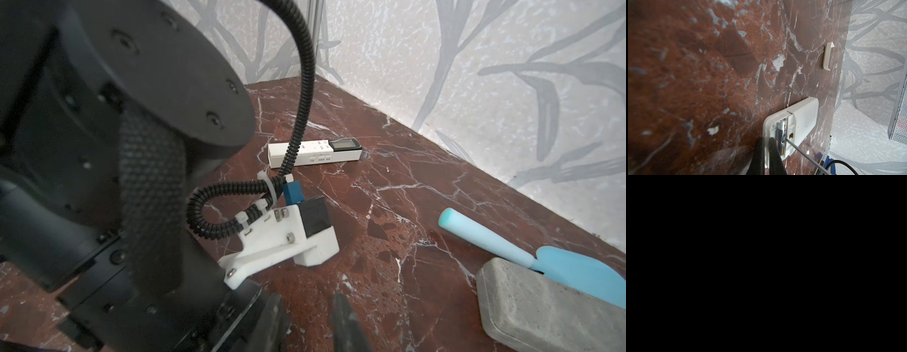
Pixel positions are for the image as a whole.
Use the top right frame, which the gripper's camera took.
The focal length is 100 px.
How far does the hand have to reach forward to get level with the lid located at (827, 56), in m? 0.158
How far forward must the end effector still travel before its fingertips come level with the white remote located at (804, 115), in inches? 1.7
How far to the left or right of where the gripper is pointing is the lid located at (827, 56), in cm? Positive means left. -13.6
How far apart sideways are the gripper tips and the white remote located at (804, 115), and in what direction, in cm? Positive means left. -5.3
